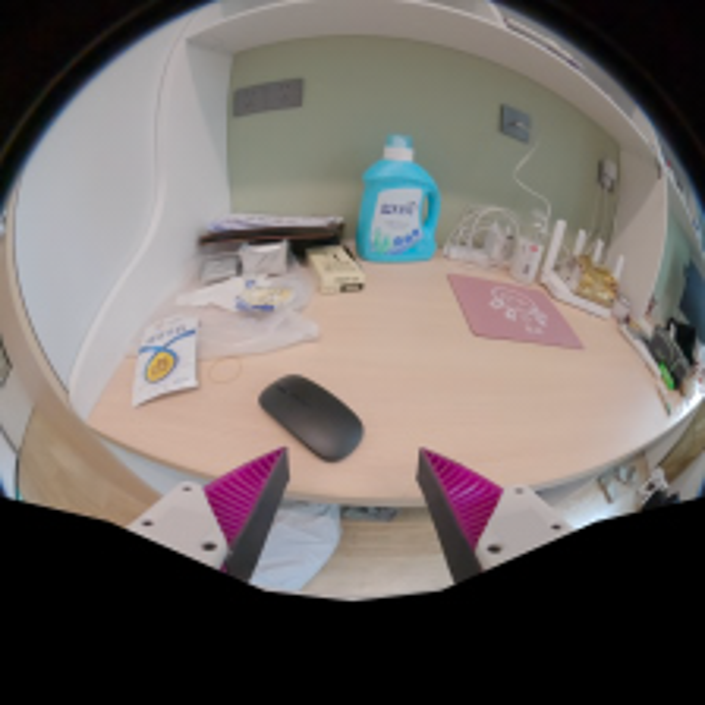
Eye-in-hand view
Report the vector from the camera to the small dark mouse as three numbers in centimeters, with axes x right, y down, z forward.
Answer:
(-3.9, 5.7, 24.5)
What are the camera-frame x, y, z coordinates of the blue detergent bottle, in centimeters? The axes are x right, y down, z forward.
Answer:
(7.7, -24.3, 50.2)
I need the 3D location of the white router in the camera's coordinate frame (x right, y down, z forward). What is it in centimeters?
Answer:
(47.8, -14.1, 49.4)
